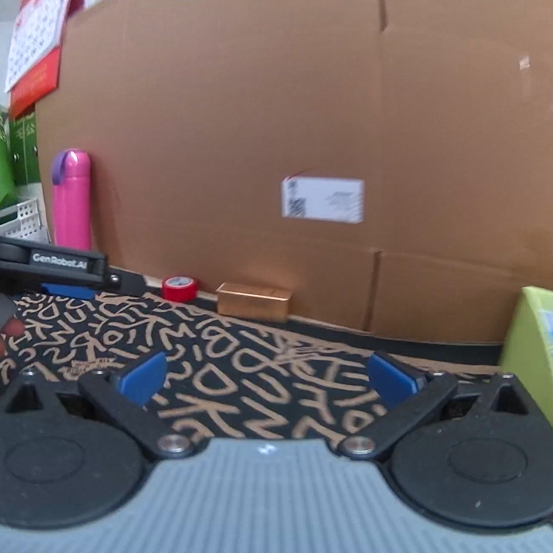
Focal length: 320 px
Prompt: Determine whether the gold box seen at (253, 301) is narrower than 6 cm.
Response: Yes

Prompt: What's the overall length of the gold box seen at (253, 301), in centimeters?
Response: 8.3 cm

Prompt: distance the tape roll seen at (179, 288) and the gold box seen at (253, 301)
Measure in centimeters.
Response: 10.2 cm

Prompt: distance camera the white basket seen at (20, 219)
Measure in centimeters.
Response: 57.5 cm

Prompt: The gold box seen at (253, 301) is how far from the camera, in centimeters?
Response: 35.0 cm

